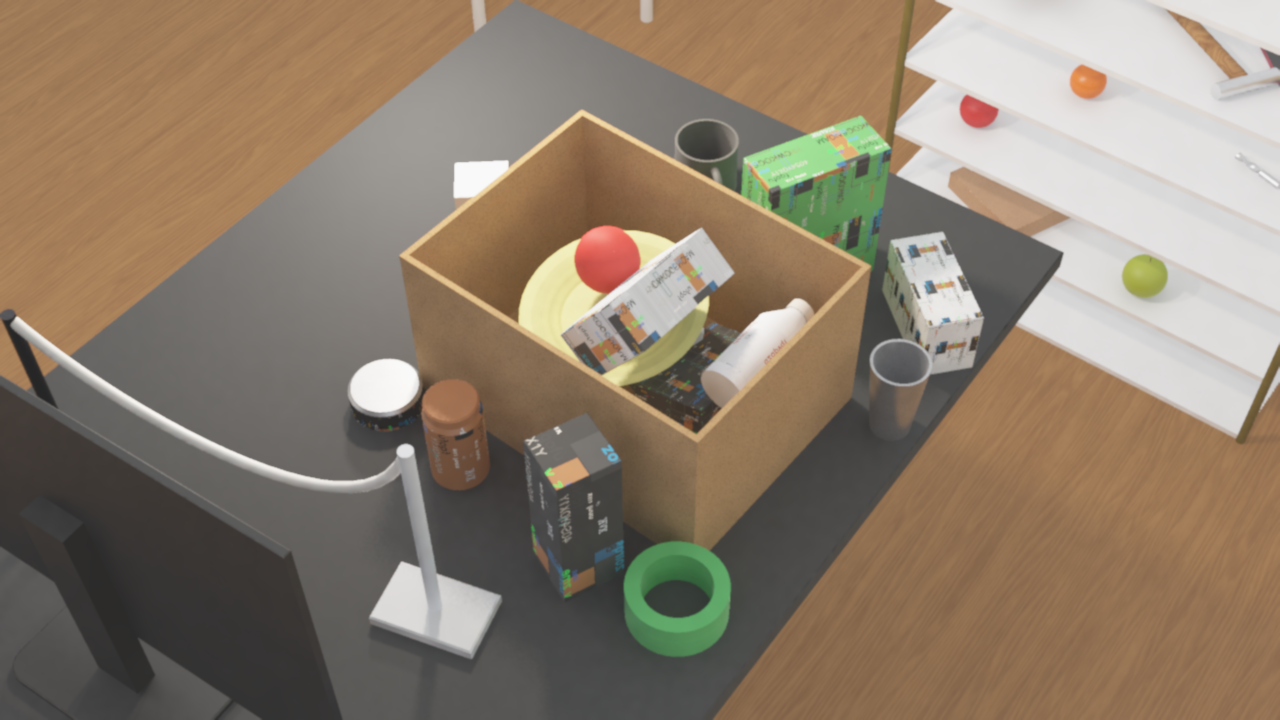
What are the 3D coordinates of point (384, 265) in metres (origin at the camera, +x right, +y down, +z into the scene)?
(-0.318, -0.118, 2.007)

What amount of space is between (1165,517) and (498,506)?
4.847 ft

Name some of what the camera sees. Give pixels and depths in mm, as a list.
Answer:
- can (386, 395): 1826 mm
- cup (896, 387): 1738 mm

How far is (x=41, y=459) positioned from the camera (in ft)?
4.504

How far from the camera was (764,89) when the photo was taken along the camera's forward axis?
3.526 m

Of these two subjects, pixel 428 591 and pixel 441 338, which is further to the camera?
pixel 441 338

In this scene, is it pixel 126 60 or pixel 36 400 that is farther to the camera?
pixel 126 60

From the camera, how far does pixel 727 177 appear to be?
6.720 ft

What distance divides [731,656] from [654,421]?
0.265m

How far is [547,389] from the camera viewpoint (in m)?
1.680

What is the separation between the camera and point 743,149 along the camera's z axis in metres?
2.141

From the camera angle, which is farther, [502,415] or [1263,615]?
[1263,615]

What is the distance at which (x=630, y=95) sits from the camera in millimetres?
2213

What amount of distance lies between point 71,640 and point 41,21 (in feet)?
7.989

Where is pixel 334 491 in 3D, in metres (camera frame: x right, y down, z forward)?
(-0.296, 0.127, 1.560)

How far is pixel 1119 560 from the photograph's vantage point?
8.958 ft

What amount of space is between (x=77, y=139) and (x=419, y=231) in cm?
169.2

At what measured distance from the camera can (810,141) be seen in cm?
185.0
